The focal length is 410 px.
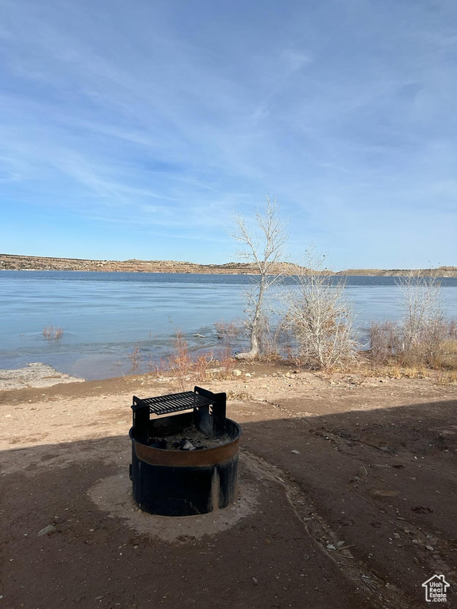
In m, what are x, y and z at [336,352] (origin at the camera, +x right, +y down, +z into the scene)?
(3.16, 1.41, 12.13)

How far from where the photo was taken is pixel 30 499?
4.19 metres

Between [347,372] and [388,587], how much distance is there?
28.0ft

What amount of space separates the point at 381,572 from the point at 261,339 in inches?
480

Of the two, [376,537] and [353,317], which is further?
[353,317]

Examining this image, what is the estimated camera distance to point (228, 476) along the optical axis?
390cm

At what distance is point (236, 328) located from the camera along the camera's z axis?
21.2m

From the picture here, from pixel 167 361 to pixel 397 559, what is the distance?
1084 cm

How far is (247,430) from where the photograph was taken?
6406 mm

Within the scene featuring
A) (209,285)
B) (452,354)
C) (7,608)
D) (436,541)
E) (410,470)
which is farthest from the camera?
(209,285)

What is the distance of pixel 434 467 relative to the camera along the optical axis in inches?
203

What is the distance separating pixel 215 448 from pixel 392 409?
498 centimetres

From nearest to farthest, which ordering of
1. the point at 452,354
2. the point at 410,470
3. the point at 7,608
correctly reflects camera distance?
1. the point at 7,608
2. the point at 410,470
3. the point at 452,354

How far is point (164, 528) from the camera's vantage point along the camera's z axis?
3.63 metres

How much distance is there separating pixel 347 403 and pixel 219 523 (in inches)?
194

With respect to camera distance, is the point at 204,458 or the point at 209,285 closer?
the point at 204,458

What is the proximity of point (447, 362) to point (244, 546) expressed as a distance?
1145 cm

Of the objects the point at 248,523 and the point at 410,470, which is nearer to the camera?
the point at 248,523

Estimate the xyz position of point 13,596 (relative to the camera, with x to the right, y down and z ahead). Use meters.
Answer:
(-1.50, 2.03, 2.88)

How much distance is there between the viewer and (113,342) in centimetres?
1762

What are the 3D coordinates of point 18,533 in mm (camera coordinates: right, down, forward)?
(-1834, 2001, 3613)

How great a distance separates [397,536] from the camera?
144 inches

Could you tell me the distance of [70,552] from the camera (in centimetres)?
333
